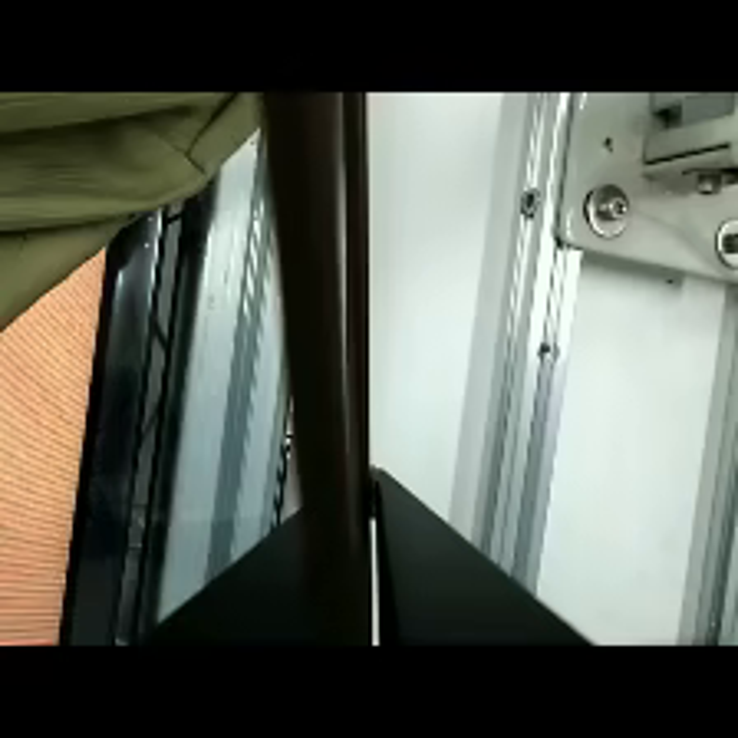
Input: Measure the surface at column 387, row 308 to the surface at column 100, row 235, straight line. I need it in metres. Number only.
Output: 0.103
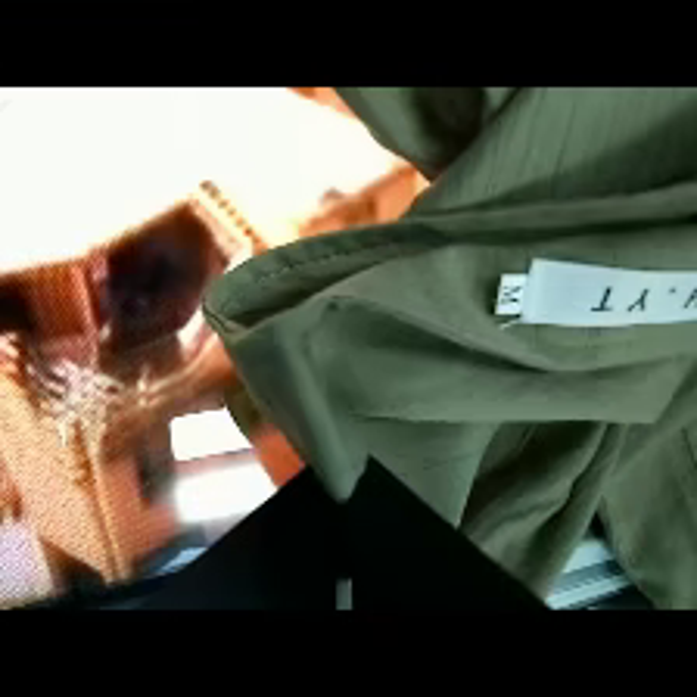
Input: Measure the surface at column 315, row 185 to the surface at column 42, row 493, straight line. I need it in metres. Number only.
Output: 0.103
